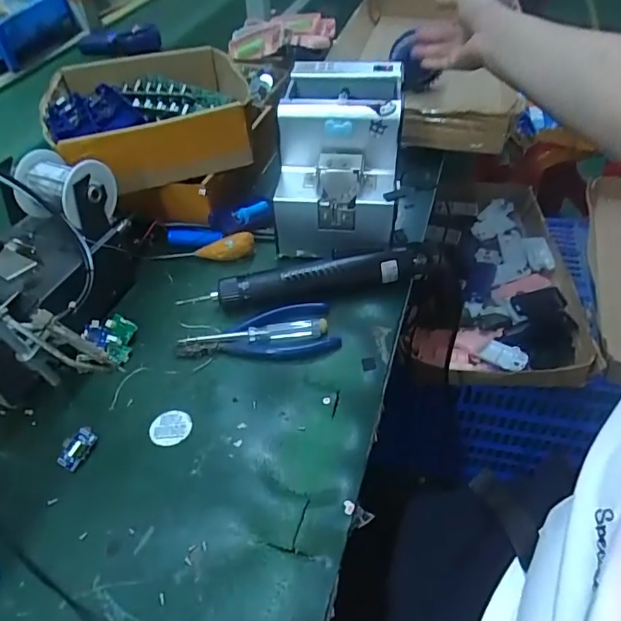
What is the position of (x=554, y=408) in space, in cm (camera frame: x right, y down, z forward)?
(43.9, 17.7, 88.3)

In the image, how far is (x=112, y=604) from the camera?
1.070 feet

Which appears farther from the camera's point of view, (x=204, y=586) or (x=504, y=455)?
(x=504, y=455)

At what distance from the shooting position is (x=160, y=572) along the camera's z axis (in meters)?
0.339

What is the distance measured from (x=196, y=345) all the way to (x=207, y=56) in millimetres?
392

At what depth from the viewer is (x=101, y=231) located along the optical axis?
0.466m

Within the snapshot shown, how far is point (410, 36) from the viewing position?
2.533 ft

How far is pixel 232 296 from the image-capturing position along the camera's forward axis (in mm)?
484

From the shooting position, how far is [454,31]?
26.49 inches

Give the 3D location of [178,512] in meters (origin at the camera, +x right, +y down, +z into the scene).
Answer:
(-0.098, 0.150, 0.364)

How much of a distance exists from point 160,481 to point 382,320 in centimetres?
25.0

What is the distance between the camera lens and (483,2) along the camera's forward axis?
0.627m

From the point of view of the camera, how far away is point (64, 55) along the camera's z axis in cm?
104.0

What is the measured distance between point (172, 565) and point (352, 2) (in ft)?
5.798

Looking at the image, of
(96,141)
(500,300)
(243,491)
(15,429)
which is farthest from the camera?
(500,300)

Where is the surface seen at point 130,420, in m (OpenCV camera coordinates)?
(-0.154, 0.094, 0.420)

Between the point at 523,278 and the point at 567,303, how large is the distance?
3.81 inches

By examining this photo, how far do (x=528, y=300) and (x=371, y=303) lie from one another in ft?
1.630

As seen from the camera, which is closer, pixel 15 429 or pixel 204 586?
pixel 204 586

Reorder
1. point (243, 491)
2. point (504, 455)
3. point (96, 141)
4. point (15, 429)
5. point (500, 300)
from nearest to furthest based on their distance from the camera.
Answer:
point (243, 491) < point (15, 429) < point (96, 141) < point (500, 300) < point (504, 455)

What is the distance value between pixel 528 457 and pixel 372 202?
762mm

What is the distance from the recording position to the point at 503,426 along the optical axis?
0.956 metres
